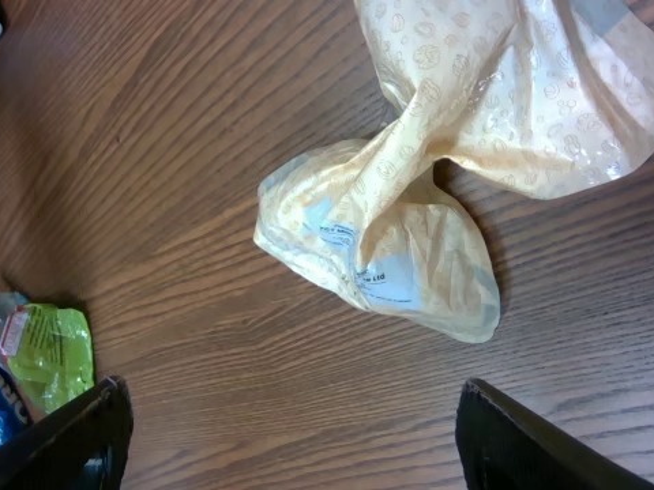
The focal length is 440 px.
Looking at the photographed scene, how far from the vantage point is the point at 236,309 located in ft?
1.012

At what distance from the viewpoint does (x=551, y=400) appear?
23.2 centimetres

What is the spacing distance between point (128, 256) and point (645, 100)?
332 millimetres

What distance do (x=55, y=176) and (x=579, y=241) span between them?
382 mm

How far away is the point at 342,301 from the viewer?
269 mm

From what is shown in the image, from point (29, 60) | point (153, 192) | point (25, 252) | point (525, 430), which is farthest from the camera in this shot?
point (25, 252)

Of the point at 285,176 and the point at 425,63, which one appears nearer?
the point at 425,63

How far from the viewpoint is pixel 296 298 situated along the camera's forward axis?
28.4cm

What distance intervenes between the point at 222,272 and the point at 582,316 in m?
0.212

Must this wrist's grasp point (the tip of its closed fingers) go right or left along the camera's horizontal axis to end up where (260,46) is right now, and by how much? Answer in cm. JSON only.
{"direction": "left", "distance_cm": 3.0}

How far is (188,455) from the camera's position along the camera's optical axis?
14.95 inches

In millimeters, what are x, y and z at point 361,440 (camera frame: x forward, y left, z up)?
(292, -22, -128)

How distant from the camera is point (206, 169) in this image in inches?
11.29

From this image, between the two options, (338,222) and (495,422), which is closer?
(495,422)

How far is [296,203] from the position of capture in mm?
208

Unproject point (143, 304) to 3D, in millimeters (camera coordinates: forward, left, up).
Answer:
(351, 151, -49)

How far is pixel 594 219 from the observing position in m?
0.203

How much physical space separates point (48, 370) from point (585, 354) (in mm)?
429

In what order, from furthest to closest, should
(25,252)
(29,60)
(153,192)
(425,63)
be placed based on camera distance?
(25,252) → (29,60) → (153,192) → (425,63)

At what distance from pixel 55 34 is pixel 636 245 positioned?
391mm

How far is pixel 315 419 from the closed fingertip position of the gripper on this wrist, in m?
0.227

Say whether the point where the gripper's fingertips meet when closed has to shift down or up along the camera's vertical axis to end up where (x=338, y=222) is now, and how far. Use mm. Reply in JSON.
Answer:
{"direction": "up", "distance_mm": 44}

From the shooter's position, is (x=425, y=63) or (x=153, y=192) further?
(x=153, y=192)

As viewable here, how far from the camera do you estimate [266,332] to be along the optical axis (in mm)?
303

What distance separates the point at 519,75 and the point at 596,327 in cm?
12.5

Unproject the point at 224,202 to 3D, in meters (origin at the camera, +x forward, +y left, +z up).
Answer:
(0.288, 0.069, 0.028)

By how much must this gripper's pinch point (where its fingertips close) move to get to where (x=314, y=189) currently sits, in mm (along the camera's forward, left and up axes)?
(107, -2, 60)
